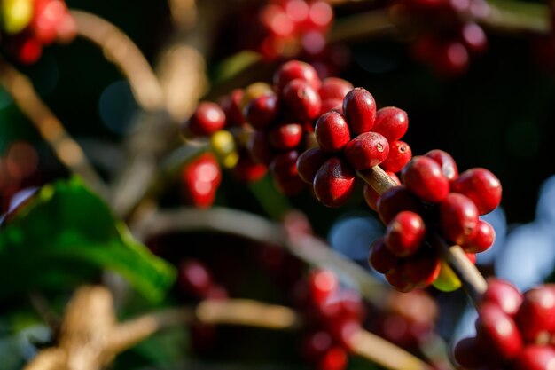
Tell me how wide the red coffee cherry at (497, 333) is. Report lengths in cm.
1.1 cm.
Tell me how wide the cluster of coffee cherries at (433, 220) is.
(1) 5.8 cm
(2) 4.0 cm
2
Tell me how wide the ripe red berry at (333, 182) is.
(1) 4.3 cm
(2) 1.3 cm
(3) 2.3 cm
2
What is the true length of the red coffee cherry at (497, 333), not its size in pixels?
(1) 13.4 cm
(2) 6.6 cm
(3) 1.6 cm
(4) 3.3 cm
3
